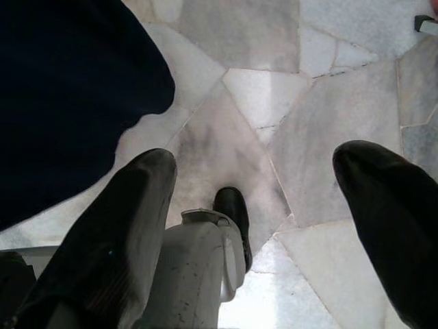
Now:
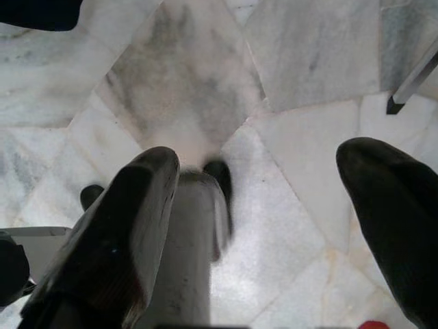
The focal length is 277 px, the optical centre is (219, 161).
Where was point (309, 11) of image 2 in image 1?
[330, 130]
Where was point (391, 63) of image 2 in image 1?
hidden
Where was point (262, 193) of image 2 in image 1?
[291, 306]
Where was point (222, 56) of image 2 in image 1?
[247, 174]
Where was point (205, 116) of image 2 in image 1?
hidden
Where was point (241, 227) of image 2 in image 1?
out of view
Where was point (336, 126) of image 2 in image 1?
hidden
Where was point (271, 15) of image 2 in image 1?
[293, 134]
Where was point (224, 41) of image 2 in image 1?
[248, 160]
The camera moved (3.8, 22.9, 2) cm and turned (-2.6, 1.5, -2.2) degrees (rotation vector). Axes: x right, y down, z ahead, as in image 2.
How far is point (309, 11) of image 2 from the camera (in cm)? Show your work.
Same point in image 1: (330, 130)
Lens distortion: small
Corrected for the turn = (330, 130) rotated by (2.6, -1.5, 2.2) degrees = (324, 122)
Disparity in y = 122 - 11 = 111 px
Pixels from centre = 122 - 161 = -39 px
Depth = (focal length × move down - pixels from centre × move ahead) / disparity = (277 × 22.9 - (-39) × 2) / 111 = (6343.3 - (-78)) / 111 = 6421.3 / 111 = 57.8 cm
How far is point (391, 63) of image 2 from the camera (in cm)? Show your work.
Same point in image 1: hidden, so can't triangulate
Depth by eye ≈ 57.7 cm
